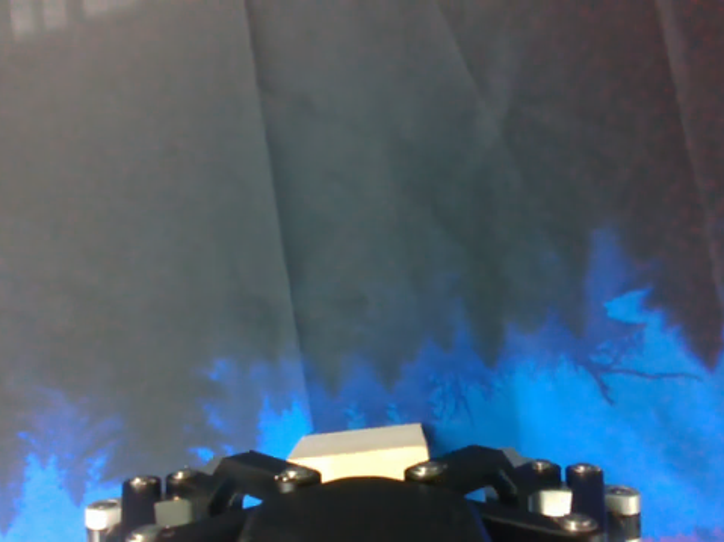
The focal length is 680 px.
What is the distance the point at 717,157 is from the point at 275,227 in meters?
0.223

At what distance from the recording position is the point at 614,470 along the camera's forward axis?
326mm

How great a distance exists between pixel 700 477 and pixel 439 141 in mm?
206

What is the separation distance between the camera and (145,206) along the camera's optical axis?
345 mm

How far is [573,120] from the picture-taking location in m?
0.343

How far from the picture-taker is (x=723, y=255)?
33.4 centimetres

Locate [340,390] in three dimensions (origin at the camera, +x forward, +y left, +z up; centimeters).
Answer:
(33.4, 1.0, -5.8)

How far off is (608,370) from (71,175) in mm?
283

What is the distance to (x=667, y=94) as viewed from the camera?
0.343 meters

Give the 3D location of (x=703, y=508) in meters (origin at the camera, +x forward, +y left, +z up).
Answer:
(0.323, -0.162, -0.112)

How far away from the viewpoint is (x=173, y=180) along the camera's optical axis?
1.135 ft

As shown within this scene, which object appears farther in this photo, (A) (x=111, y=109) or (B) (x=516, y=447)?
(A) (x=111, y=109)

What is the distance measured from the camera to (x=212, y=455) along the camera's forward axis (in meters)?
0.333

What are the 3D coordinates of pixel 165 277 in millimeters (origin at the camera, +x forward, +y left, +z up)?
(342, 98, -3)

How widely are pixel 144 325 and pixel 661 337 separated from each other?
0.253m

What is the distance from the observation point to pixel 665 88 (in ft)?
1.126

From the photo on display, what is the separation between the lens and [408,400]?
0.332m

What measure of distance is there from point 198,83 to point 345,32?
80mm

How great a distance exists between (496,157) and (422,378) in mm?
116
